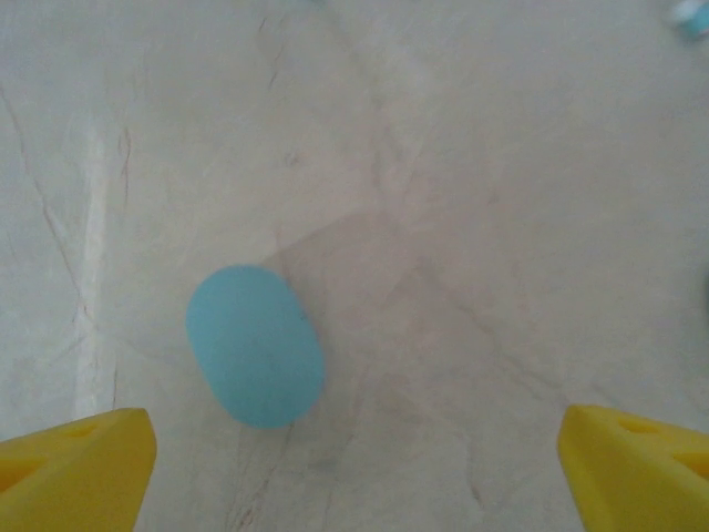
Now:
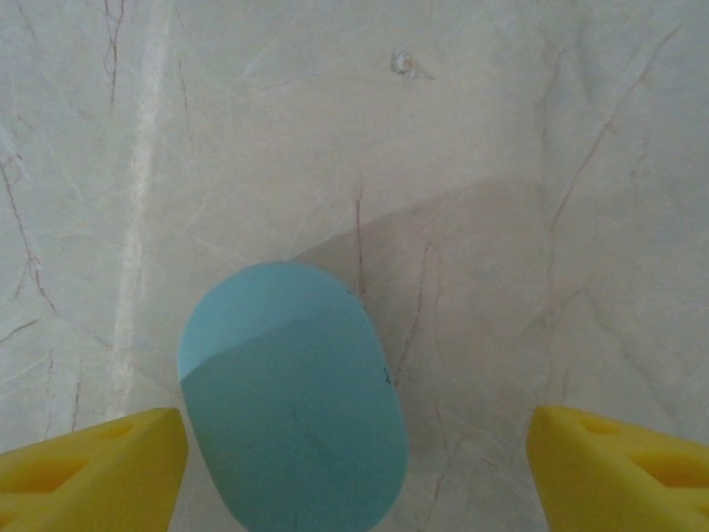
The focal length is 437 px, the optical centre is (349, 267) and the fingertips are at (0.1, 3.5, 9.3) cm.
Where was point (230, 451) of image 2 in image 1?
[221, 374]
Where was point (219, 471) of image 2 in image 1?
[218, 389]
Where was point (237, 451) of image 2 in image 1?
[225, 373]
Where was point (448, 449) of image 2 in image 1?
[357, 377]
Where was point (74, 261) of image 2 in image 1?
[109, 296]
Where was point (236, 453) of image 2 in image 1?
[224, 375]
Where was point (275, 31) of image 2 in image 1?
[217, 151]
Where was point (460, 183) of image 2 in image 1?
[336, 218]
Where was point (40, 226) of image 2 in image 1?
[86, 279]
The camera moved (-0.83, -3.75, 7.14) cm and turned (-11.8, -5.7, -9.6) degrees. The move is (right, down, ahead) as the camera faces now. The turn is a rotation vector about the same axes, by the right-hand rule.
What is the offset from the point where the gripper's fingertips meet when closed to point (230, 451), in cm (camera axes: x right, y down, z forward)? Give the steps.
Match in image 1: (221, 374)
Lens distortion: small
Without the rotation = (221, 374) rotated by (11.8, 5.7, 9.6) degrees = (262, 263)
Parallax in y = 263 - 451 = -188 px
Pixels from centre = 263 - 267 = -4 px
Depth = (focal length · move down - pixels from centre · move ahead) / parallax = (437 · (-3.75) - (-4) · 7.14) / (-188) = (-1638.75 - (-28.56)) / (-188) = -1610.19 / (-188) = 8.6 cm
Right of the camera = (x - centre x) · depth / focal length = (230 - 349) · 8.6 / 437 = -2.3 cm
Down from the camera = (y - centre y) · depth / focal length = (451 - 267) · 8.6 / 437 = 3.6 cm
From the fingertips = (right, down, depth) - fingertips = (-2.3, 3.6, 8.6) - (0.1, 3.5, 9.3) = (-2.4, 0.1, -0.7) cm
Between the fingers? maybe
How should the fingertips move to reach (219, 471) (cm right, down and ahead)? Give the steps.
Match in image 1: (218, 389)
Lens distortion: small
Without the rotation = (218, 389) rotated by (11.8, 5.7, 9.6) degrees = (257, 276)
Parallax in y = 276 - 471 = -195 px
Pixels from centre = 276 - 267 = 9 px
Depth = (focal length · move down - pixels from centre · move ahead) / parallax = (437 · (-3.75) - 9 · 7.14) / (-195) = (-1638.75 - 64.26) / (-195) = -1703.01 / (-195) = 8.7 cm
Right of the camera = (x - centre x) · depth / focal length = (219 - 349) · 8.7 / 437 = -2.6 cm
Down from the camera = (y - centre y) · depth / focal length = (471 - 267) · 8.7 / 437 = 4.1 cm
From the fingertips = (right, down, depth) - fingertips = (-2.6, 4.1, 8.7) - (0.1, 3.5, 9.3) = (-2.7, 0.6, -0.6) cm
Between the fingers? maybe
